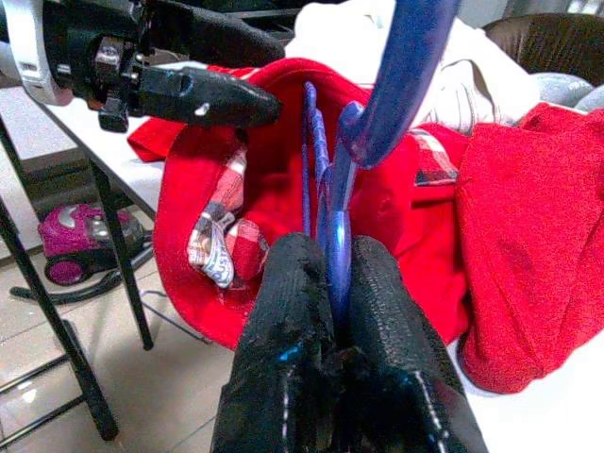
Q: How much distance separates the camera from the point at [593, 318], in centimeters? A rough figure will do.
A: Approx. 24 cm
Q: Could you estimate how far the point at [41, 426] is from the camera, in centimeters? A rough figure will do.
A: Approx. 105 cm
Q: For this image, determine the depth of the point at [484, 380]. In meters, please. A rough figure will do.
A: Approx. 0.21 m
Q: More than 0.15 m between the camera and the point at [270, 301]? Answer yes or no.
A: No
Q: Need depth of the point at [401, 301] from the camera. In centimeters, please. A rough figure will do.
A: Approx. 7 cm
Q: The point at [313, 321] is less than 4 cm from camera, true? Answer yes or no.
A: No
